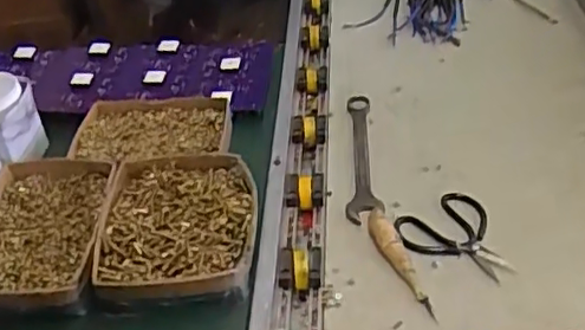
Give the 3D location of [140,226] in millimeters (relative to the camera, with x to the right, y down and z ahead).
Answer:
(-181, 72, 813)

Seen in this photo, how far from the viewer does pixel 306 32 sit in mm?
1329

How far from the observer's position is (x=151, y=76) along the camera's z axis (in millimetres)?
1118

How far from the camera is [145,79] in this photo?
1.122m

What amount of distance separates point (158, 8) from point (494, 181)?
1412 mm

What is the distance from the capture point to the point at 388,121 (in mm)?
1178

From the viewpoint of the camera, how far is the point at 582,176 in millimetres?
1070

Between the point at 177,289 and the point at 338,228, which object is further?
the point at 338,228

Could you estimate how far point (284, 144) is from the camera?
3.300 ft

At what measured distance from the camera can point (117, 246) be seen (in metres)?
0.786

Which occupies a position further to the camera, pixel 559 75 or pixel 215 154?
pixel 559 75

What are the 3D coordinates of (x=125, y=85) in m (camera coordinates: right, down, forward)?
(-0.273, -0.129, 1.117)

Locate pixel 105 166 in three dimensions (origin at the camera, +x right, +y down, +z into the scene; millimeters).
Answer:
(-249, 1, 912)

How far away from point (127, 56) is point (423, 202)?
0.552 metres

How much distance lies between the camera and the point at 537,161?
1105 mm

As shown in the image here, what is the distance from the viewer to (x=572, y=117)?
3.910ft

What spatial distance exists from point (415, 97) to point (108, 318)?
72.1cm

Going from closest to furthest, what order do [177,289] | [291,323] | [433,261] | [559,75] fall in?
[177,289], [291,323], [433,261], [559,75]

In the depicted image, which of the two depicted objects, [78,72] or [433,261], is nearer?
[433,261]

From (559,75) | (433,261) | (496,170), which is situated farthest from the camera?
(559,75)

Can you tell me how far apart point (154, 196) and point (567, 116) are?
0.729 m

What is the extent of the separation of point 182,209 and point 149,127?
0.203 metres

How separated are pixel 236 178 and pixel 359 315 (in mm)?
229
